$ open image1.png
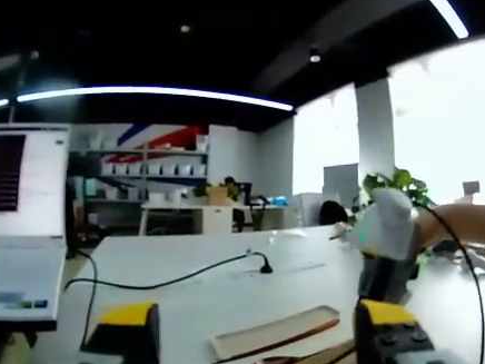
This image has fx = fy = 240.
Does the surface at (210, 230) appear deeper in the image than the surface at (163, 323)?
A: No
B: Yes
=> B
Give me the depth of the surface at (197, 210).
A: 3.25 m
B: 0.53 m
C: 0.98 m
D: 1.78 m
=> A
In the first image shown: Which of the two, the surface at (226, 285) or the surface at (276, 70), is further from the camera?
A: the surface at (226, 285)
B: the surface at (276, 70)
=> B
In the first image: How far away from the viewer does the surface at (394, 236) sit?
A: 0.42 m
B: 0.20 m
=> B
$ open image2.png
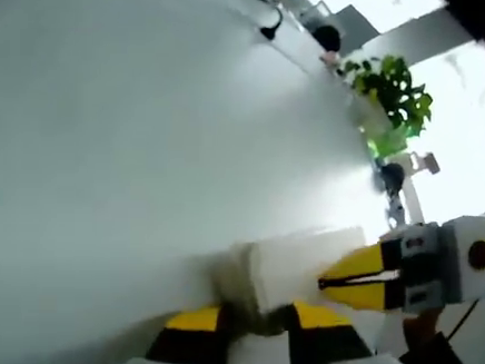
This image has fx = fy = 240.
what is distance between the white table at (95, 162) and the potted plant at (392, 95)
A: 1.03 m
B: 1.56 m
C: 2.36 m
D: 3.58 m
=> A
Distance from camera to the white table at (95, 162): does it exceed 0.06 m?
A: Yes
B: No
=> A
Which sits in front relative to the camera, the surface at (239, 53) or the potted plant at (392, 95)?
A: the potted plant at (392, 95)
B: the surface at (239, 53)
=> B
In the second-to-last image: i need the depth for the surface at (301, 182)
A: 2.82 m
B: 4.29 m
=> B
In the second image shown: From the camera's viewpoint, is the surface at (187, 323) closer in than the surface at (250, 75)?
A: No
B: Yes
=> B
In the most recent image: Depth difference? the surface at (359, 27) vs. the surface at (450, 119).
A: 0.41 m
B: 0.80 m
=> A
